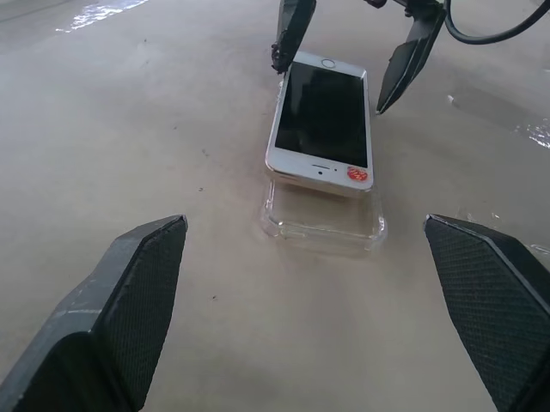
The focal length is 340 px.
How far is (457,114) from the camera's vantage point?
248mm

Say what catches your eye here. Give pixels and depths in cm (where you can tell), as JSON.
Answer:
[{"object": "clear plastic phone case", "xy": [322, 227]}, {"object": "white smartphone", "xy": [320, 116], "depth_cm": 19.4}]

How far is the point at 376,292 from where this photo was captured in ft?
0.475

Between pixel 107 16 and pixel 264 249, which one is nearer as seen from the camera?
pixel 264 249

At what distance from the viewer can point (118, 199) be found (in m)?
0.153

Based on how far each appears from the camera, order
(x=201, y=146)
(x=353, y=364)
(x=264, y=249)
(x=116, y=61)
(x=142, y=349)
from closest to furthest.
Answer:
(x=142, y=349) → (x=353, y=364) → (x=264, y=249) → (x=201, y=146) → (x=116, y=61)

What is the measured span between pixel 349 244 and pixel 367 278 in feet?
0.061

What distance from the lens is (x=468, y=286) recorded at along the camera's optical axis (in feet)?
0.260

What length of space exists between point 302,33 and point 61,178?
0.505ft

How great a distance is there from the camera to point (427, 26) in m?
0.208

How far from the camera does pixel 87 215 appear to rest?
14.5cm

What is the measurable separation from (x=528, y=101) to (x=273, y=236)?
0.265 meters

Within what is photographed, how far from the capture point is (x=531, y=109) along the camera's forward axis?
10.68 inches

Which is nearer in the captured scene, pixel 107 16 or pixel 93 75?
pixel 93 75

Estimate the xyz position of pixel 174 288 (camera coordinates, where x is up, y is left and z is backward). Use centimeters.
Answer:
(-2.2, 2.7, -9.0)

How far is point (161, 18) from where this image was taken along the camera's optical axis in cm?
26.3

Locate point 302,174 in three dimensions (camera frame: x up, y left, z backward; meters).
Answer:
(0.016, -0.013, -0.165)

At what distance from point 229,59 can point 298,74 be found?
60mm
